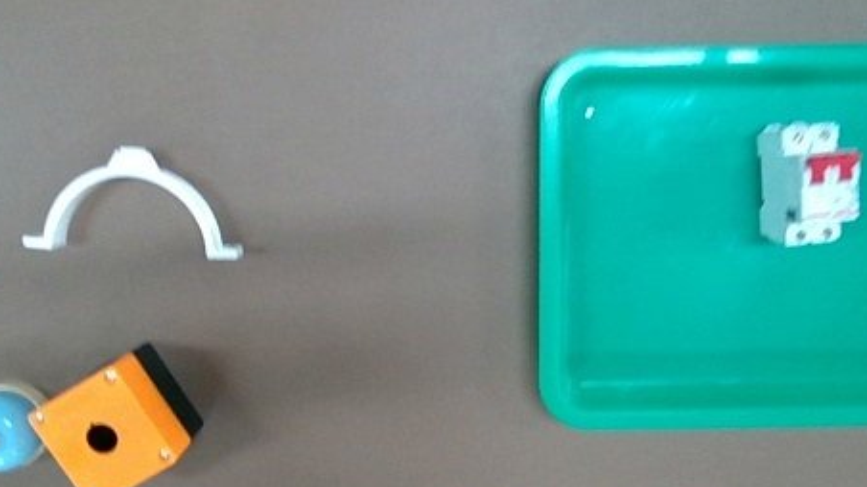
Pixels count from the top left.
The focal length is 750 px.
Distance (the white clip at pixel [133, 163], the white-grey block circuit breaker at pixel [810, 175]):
17.5 in
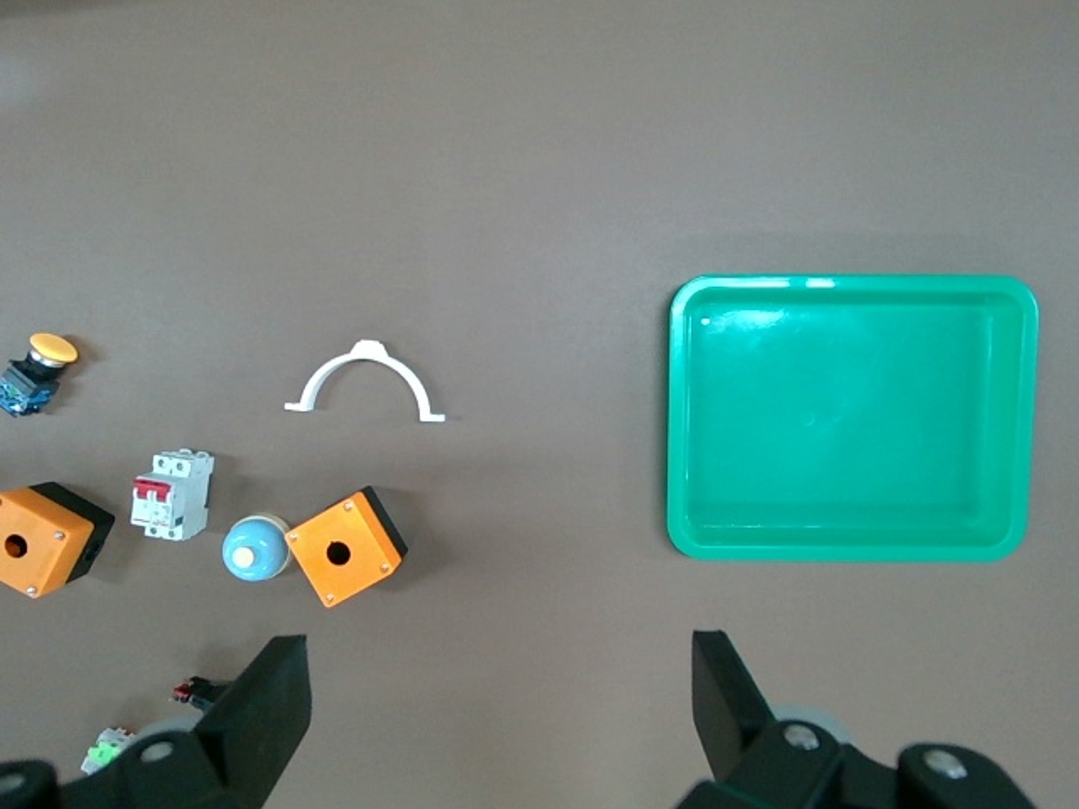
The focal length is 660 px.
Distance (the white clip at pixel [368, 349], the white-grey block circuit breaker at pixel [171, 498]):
8.6 in
